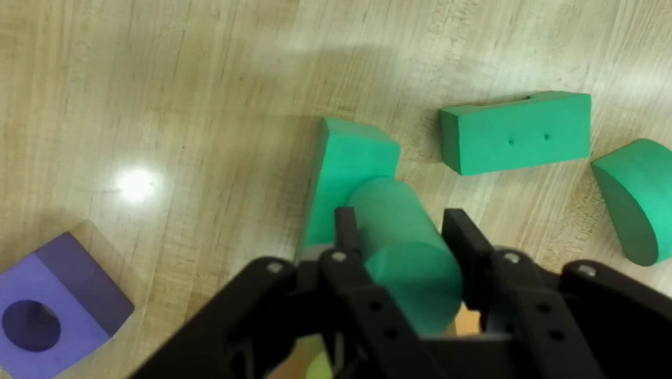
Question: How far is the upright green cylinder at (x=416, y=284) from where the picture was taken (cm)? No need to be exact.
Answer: That's 14 centimeters.

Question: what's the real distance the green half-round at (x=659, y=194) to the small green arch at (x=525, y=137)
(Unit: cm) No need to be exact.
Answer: approx 9 centimeters

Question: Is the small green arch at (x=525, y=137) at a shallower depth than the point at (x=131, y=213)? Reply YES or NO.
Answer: YES

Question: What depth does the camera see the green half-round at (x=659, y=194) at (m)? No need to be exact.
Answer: Looks like 0.26 meters.

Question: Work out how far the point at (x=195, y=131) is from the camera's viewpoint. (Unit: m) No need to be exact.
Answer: Around 0.28 meters.

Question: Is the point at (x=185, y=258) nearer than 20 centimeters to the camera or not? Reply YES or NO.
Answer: NO

